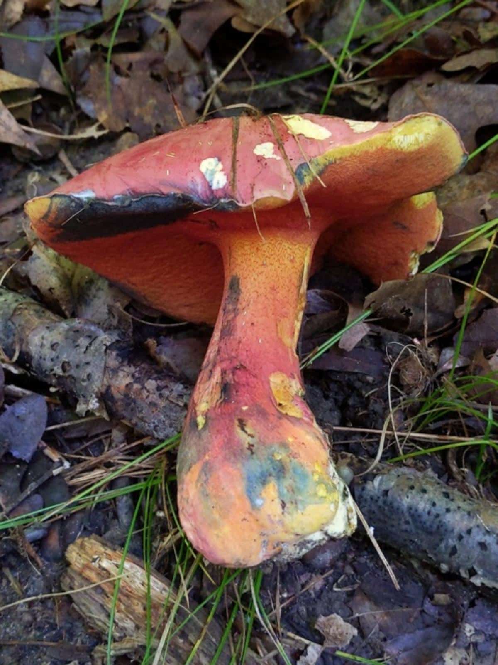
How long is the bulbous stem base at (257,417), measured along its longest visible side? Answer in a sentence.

That's around 0.09 metres.

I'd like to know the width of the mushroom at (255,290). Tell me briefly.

Maybe 0.12 metres.

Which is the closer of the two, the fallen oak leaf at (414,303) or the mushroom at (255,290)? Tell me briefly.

Going with the mushroom.

